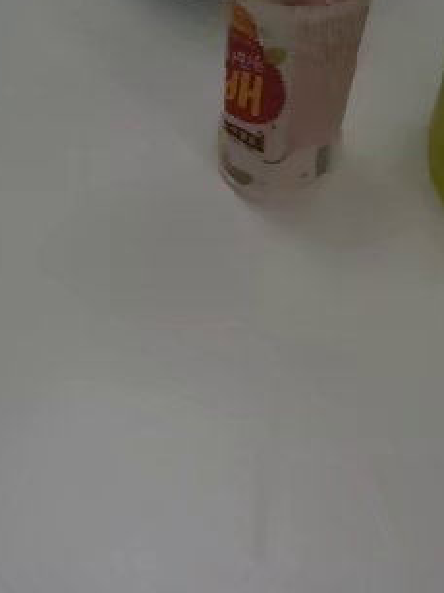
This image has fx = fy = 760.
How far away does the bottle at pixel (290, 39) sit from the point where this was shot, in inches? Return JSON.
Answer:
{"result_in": 12.1}
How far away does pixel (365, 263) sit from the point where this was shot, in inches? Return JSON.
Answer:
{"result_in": 15.6}
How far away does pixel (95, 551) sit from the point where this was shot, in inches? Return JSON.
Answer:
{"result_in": 12.4}
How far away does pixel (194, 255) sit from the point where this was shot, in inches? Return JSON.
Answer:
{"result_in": 15.4}
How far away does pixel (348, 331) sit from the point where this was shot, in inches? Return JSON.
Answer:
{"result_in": 14.8}
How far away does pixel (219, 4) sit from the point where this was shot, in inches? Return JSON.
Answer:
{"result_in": 19.2}
